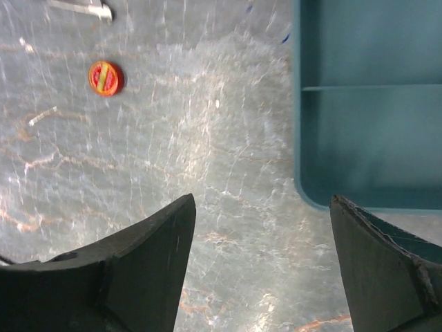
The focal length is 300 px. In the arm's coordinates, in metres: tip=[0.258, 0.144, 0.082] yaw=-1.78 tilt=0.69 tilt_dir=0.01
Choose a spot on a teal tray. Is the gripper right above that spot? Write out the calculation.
Teal tray: pixel (422, 104)
Spot straight below the gripper: (281, 167)
Error right in the image ≈ 0.092 m
Error up in the image ≈ 0.047 m
Image right, in the arm's axes = (cos(yaw), sin(yaw)) = (cos(-1.78), sin(-1.78)) = (-0.208, -0.978)
Image up, in the arm's axes = (-sin(yaw), cos(yaw)) = (0.978, -0.208)
Move = error right * image right + error up * image up = 0.092 * (-0.208, -0.978) + 0.047 * (0.978, -0.208) = (0.027, -0.100) m
New position = tip + move = (0.258, 0.144) + (0.027, -0.100) = (0.285, 0.044) m
Length of the move = sqrt(0.027^2 + (-0.100)^2) = 0.104 m
Lined up (within 0.02 m)? 0.104 >= 0.02, so no
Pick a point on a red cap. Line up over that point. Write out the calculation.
Red cap: pixel (105, 77)
Spot straight below the gripper: (281, 167)
Error right in the image ≈ -0.134 m
Error up in the image ≈ 0.066 m
Image right, in the arm's axes = (cos(yaw), sin(yaw)) = (cos(-1.78), sin(-1.78)) = (-0.208, -0.978)
Image up, in the arm's axes = (-sin(yaw), cos(yaw)) = (0.978, -0.208)
Move = error right * image right + error up * image up = -0.134 * (-0.208, -0.978) + 0.066 * (0.978, -0.208) = (0.092, 0.117) m
New position = tip + move = (0.258, 0.144) + (0.092, 0.117) = (0.350, 0.261) m
Length of the move = sqrt(0.092^2 + 0.117^2) = 0.149 m
Lined up before the move (within 0.02 m)? 0.149 >= 0.02, so no
